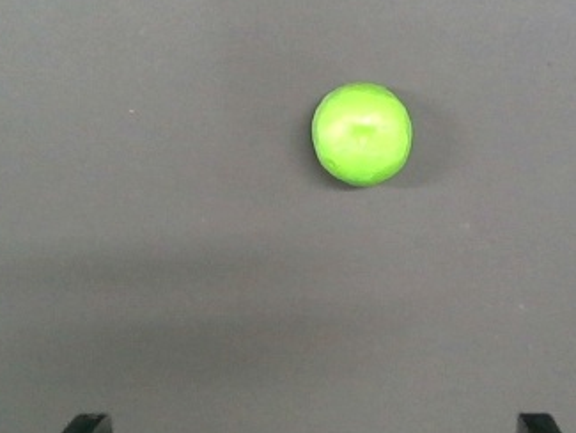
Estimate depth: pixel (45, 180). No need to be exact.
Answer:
~596 mm
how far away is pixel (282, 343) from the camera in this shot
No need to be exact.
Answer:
~609 mm
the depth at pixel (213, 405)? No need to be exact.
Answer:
~629 mm
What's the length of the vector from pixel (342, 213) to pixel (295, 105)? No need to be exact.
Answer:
~98 mm
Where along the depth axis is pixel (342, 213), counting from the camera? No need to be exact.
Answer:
~576 mm
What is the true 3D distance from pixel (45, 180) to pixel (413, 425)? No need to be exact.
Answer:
~386 mm
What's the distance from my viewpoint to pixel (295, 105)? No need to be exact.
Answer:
~559 mm
